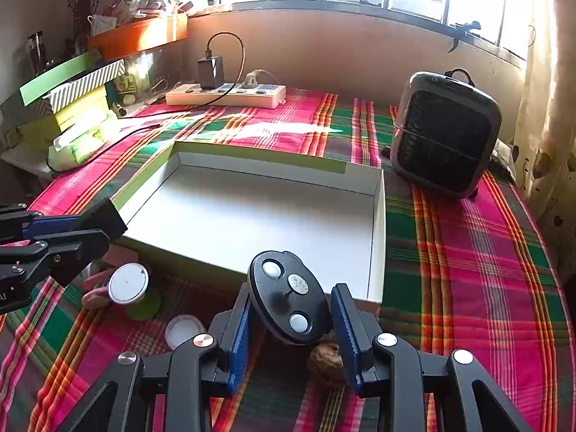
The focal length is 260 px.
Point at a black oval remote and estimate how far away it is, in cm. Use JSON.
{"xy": [287, 296], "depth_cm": 11.0}
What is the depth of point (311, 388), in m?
0.141
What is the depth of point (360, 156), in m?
0.322
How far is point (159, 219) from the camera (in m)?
0.236
